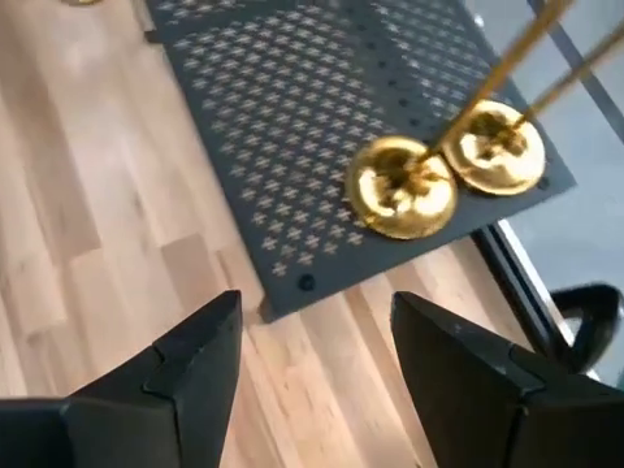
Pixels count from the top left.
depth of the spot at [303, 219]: 248 mm.
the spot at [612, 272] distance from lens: 1409 mm.
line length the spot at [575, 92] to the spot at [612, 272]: 679 mm.
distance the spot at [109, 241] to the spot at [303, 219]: 207 mm.
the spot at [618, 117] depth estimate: 1616 mm.
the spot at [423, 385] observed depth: 90 mm.
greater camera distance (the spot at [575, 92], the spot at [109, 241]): The spot at [575, 92].
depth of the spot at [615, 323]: 361 mm.
